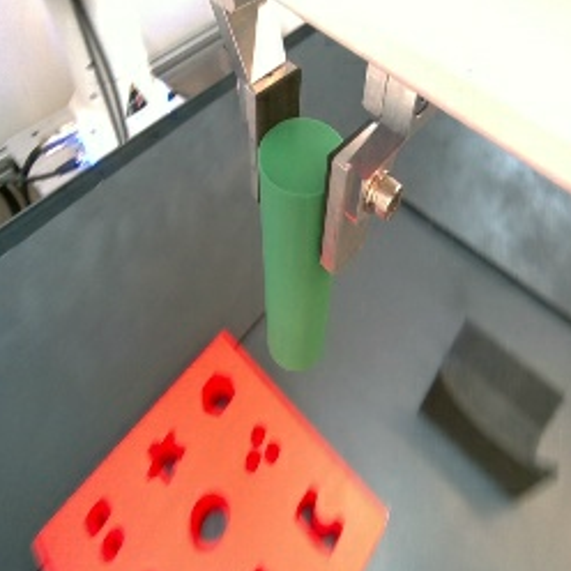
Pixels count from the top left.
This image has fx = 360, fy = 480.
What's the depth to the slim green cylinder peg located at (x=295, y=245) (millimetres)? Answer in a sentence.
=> It's roughly 139 millimeters from the lens.
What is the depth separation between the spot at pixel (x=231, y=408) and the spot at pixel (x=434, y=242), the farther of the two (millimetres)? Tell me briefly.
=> Roughly 181 millimeters.
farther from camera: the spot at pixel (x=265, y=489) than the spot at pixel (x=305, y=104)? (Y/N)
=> N.
